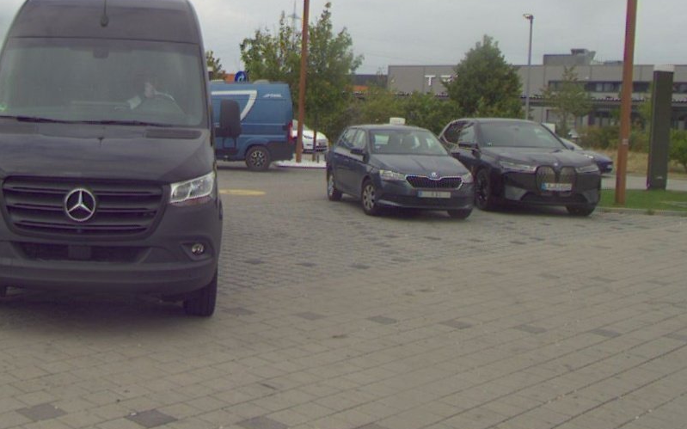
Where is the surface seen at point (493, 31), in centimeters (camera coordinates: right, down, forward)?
(723, -881, 4457)

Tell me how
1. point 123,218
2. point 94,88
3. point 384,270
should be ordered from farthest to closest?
1. point 384,270
2. point 94,88
3. point 123,218

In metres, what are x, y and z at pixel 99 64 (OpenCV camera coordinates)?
(-2.27, -1.35, 7.70)

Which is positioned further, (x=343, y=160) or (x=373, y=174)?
(x=343, y=160)

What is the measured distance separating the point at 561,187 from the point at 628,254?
4.27m

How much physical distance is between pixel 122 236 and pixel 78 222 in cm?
31

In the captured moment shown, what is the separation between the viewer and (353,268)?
8.96 metres

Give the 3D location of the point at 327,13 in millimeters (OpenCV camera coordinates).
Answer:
(-549, -6504, 28949)

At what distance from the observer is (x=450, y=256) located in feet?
33.5

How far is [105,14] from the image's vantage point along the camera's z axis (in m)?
6.88

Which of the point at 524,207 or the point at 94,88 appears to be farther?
the point at 524,207

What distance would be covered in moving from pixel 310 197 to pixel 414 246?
19.0ft

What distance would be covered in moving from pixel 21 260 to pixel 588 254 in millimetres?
7667

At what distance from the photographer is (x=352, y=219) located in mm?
13040

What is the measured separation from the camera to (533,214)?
50.9ft

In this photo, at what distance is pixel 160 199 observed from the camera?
5.66 m

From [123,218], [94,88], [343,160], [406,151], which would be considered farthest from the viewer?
[343,160]

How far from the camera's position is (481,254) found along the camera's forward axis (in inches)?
415

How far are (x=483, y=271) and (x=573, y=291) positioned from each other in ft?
3.19

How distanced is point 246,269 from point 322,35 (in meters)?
21.0

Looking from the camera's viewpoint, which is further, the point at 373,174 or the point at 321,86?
the point at 321,86

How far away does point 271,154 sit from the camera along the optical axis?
24462mm

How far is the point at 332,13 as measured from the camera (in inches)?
1141
